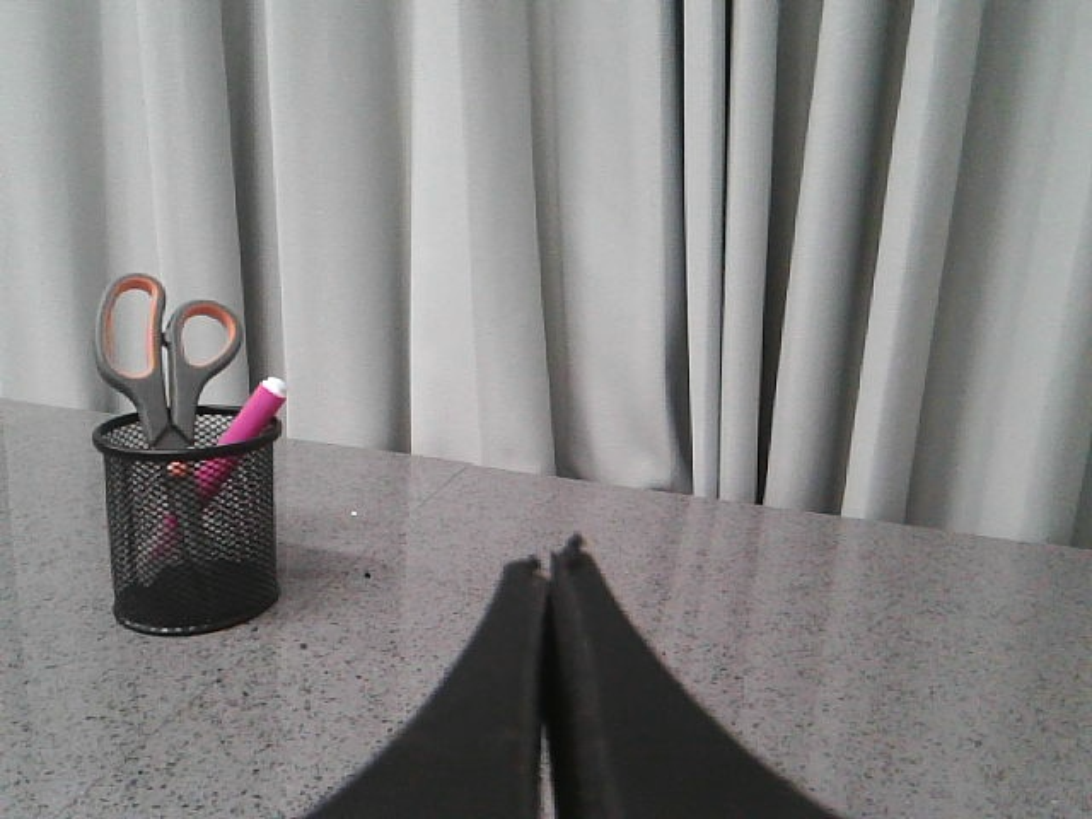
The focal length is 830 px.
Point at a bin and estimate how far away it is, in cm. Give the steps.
Pixel: (188, 521)
Endpoints: (188, 449), (206, 632)
Span in pixels = sqrt((206 - 188)^2 + (632 - 449)^2) = 184 px
Physical span ≈ 9.6 cm
Distance from the camera = focal length * physical span / span in pixels = 830 * 9.6 / 184 = 43.3 cm
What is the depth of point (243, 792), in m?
0.315
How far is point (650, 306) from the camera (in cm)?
67.9
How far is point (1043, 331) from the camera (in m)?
0.594
